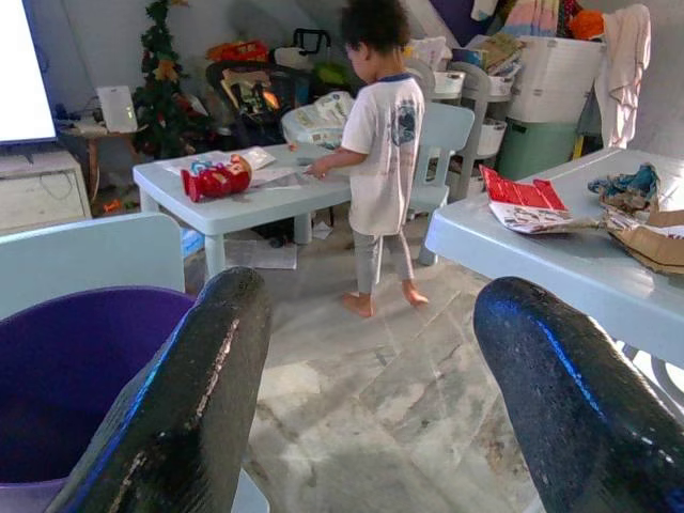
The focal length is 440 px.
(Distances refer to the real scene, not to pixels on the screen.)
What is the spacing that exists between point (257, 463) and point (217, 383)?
1078 millimetres

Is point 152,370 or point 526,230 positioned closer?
point 152,370

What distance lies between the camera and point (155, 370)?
0.208 feet

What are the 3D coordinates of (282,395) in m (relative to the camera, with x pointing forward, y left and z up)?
(1.187, 0.168, -0.399)

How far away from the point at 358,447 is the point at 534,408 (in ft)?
3.59

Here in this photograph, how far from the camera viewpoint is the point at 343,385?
1.24 metres

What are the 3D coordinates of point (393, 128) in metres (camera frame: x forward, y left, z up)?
(1.203, -0.139, 0.337)

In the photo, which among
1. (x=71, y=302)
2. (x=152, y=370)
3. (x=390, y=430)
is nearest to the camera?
(x=152, y=370)

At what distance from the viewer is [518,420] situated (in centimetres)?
8.3

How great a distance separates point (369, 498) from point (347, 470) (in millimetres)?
80

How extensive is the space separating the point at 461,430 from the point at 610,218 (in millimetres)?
831

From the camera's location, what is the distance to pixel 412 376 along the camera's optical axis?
1291mm

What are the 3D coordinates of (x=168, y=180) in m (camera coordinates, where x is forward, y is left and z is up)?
(1.280, 0.517, 0.208)

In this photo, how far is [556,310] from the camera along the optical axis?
0.08 metres

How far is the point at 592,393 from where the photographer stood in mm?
62

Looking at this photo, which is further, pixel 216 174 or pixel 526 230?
pixel 216 174

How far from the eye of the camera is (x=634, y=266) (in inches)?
16.47

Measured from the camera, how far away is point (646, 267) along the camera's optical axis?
419 mm

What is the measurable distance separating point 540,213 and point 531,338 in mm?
478

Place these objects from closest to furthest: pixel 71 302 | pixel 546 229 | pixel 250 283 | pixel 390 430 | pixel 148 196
pixel 250 283 → pixel 546 229 → pixel 71 302 → pixel 390 430 → pixel 148 196

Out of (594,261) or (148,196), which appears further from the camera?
(148,196)

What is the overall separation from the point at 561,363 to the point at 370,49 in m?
1.21

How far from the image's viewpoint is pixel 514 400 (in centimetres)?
8.5
